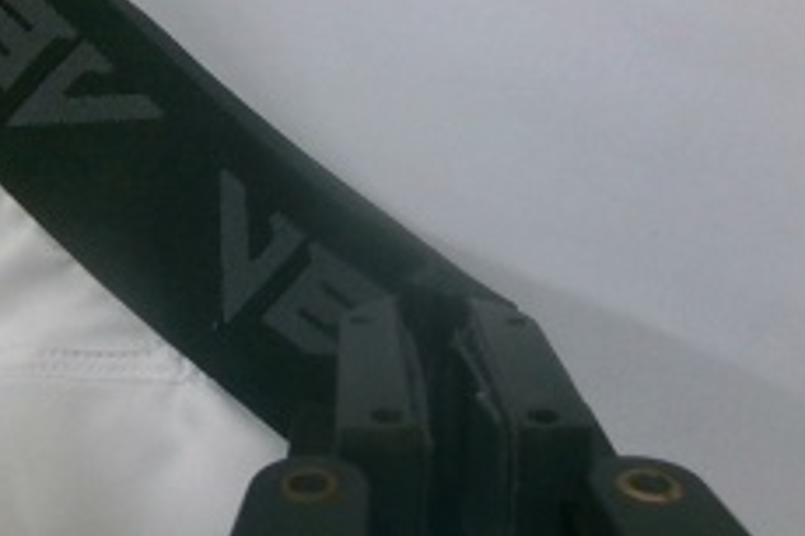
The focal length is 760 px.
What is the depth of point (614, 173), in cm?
12.9
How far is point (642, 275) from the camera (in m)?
0.121
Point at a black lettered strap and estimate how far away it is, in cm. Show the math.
Pixel: (208, 222)
Edges: (71, 250), (210, 78)
Apparent size = √((210 - 71)² + (250 - 78)²) = 221 px
Real size ≈ 3.7 cm
Depth = focal length · real size / apparent size = 760 · 3.7 / 221 = 12.7 cm
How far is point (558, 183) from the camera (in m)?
0.130
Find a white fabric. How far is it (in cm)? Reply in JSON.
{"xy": [733, 117], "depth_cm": 13.0}
